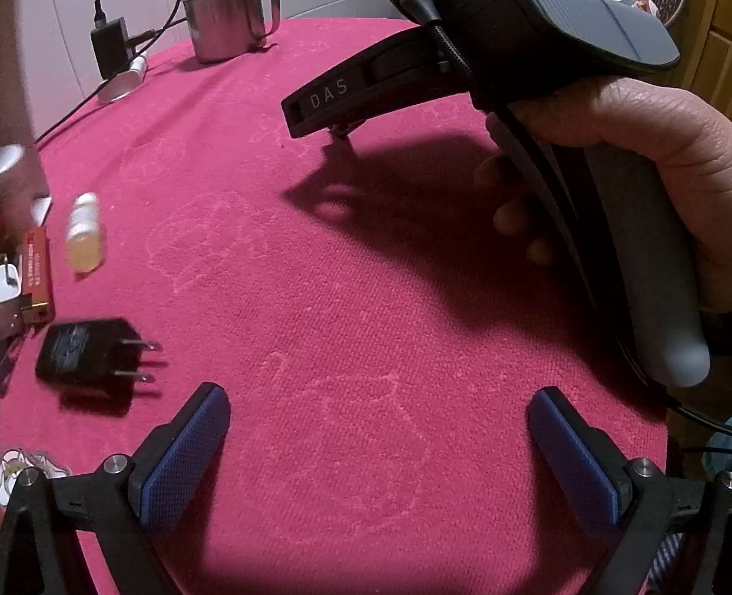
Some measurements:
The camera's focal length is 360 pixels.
1. How far from the camera would you say the point at (599, 18) is?
around 55 mm
2. Who's farther from the camera here, the point at (567, 87) or the point at (375, 515)?
the point at (375, 515)
3. the point at (195, 17) further from lens than the point at (268, 420)
yes
4. Let me know the depth of the point at (233, 490).
around 97 mm
5. Say the depth of the point at (453, 357).
around 123 mm
